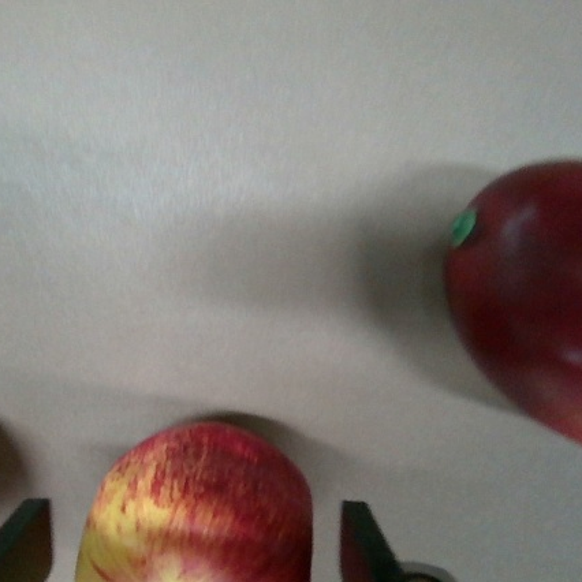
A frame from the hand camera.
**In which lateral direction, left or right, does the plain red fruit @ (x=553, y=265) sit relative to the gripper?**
Right.

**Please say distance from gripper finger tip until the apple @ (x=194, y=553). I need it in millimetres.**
45 mm.

